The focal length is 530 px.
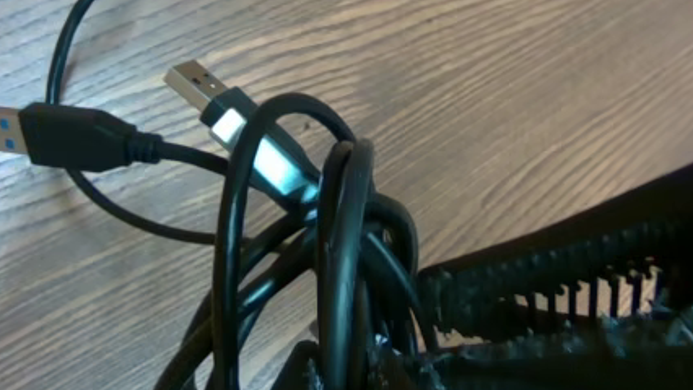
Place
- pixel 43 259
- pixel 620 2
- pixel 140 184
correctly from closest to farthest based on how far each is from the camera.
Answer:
pixel 43 259, pixel 140 184, pixel 620 2

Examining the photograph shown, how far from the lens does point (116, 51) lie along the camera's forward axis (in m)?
0.276

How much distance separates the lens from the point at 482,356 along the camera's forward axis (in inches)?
4.06

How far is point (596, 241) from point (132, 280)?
9.13 inches

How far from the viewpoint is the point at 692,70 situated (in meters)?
0.540

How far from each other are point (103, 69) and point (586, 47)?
15.43 inches

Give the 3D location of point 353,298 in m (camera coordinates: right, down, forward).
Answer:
(0.001, 0.018, 0.092)

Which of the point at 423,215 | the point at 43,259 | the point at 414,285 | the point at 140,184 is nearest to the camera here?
the point at 414,285

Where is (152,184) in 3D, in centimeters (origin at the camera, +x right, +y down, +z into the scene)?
(-10.3, -0.6, 28.1)

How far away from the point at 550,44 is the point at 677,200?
1.208 feet

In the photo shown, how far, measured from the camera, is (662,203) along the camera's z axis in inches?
4.32

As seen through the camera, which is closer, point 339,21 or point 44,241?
point 44,241

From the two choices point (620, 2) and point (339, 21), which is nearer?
point (339, 21)

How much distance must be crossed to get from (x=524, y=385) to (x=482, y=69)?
33.9 centimetres

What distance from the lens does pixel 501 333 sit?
136mm

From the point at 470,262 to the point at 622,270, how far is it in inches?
1.33

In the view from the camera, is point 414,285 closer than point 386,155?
Yes

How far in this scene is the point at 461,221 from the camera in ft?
1.251

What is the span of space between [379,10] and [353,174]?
0.284 m

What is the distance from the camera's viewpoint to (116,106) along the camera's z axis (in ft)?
0.902

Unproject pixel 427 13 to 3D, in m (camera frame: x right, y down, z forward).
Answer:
(0.058, -0.131, 0.377)

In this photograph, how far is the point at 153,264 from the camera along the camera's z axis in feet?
0.919

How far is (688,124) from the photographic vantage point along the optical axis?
531mm
